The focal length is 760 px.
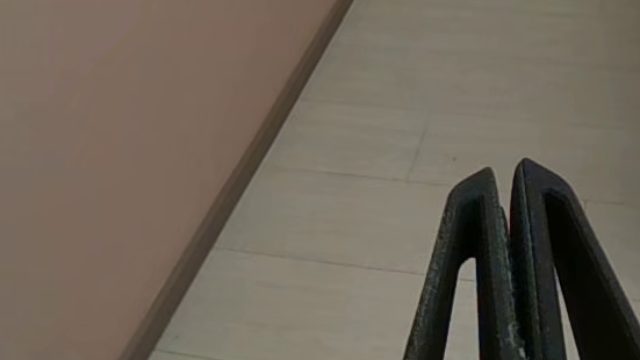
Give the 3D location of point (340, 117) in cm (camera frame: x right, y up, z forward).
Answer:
(4.4, 11.5, 143.9)

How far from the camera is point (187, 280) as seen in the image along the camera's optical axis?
1.16 metres

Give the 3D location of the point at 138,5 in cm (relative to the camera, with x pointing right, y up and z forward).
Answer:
(-22.2, 21.9, 101.6)

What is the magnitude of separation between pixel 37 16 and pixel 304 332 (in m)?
0.51

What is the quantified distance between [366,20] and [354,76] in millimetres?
217

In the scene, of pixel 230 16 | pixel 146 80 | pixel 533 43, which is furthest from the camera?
pixel 533 43

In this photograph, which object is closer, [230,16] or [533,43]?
[230,16]

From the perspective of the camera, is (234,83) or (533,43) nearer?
(234,83)

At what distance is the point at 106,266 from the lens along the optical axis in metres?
0.99

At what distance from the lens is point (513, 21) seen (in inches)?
64.20

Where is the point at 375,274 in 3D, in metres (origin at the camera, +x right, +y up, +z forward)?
(0.085, -0.141, 1.128)

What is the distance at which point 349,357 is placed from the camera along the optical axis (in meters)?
1.02

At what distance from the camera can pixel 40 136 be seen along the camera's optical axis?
86.9 centimetres

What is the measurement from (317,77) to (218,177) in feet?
1.31

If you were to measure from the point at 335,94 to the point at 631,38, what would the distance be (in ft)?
2.06

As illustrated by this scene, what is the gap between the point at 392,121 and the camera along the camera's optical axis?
1.41 m

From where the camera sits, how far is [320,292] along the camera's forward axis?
1121 mm

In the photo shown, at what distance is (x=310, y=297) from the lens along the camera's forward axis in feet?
3.65

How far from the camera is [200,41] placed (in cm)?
115.9

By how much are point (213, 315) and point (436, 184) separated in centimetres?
41.7

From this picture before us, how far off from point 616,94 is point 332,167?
556 millimetres

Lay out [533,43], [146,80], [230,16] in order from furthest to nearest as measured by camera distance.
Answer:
[533,43]
[230,16]
[146,80]
